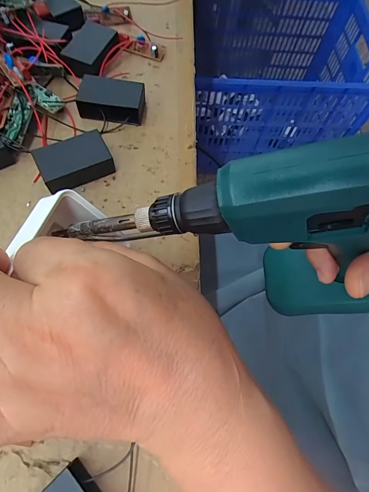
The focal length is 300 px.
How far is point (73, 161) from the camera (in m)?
0.206
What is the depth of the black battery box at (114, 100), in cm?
23.9
